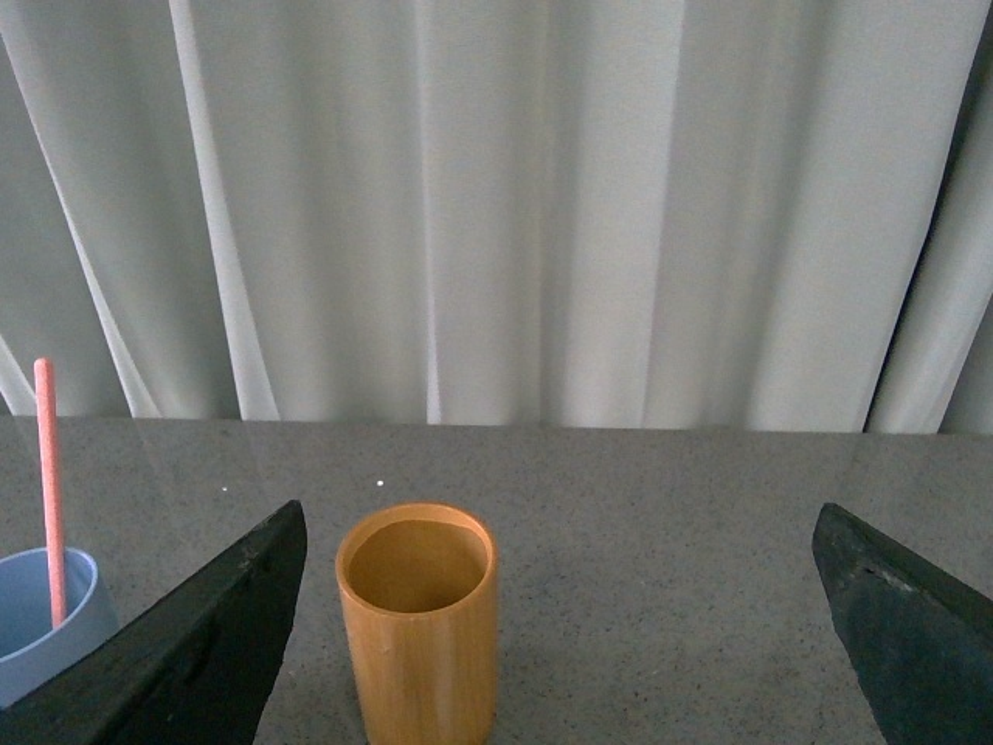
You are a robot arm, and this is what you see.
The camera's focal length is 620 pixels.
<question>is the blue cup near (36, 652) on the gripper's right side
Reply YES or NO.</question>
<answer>NO</answer>
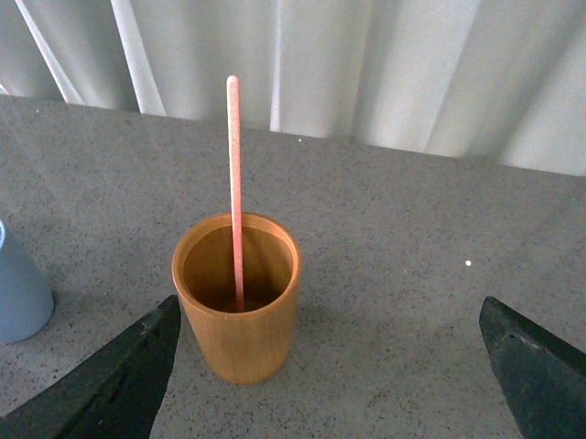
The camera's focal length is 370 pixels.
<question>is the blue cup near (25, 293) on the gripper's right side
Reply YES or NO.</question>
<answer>NO</answer>
